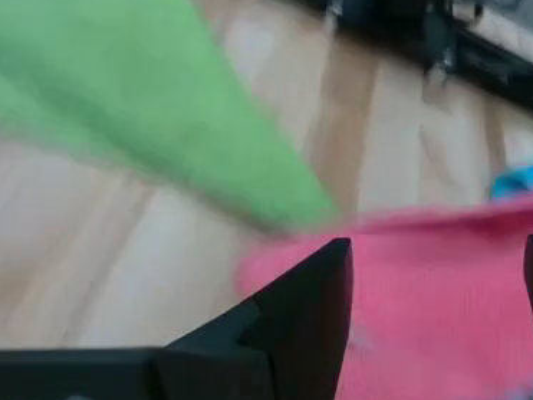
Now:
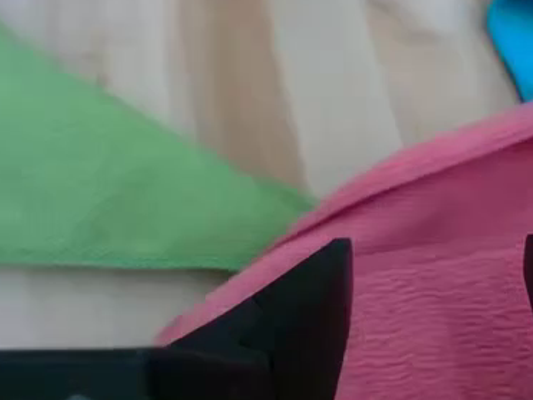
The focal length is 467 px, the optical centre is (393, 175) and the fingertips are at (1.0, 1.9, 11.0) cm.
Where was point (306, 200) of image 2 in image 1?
[350, 212]
